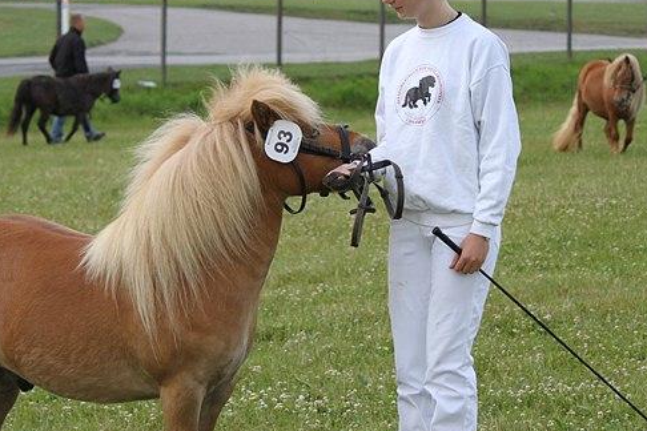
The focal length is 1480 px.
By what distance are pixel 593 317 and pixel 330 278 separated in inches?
105

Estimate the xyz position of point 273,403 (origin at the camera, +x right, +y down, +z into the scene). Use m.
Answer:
(-0.29, 1.08, 8.45)

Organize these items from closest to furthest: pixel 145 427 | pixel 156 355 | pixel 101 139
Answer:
pixel 156 355 < pixel 145 427 < pixel 101 139

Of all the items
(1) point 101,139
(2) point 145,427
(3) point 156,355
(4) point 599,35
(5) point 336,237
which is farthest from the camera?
(4) point 599,35

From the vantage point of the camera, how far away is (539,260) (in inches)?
503

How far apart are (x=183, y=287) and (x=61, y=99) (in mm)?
18665

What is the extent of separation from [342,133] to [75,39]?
66.1 ft

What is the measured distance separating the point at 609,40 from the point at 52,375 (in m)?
38.2

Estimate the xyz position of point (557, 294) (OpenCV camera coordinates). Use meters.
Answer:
(1.77, 0.60, 11.22)

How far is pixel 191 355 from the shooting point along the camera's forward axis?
5.95m

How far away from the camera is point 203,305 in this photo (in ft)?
19.7

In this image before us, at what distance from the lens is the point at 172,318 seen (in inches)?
236

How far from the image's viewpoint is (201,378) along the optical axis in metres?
5.97

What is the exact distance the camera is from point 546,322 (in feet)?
33.8

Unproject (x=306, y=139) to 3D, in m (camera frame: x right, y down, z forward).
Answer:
(-0.07, -0.31, 5.99)

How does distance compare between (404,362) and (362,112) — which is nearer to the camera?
(404,362)

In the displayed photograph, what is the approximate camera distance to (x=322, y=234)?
48.0 ft

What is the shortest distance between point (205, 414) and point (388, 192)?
48.7 inches

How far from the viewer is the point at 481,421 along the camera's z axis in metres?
7.97

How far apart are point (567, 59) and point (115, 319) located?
29873mm

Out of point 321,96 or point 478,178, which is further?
point 321,96

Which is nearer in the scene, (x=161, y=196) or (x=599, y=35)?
(x=161, y=196)

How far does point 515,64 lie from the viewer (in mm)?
33878
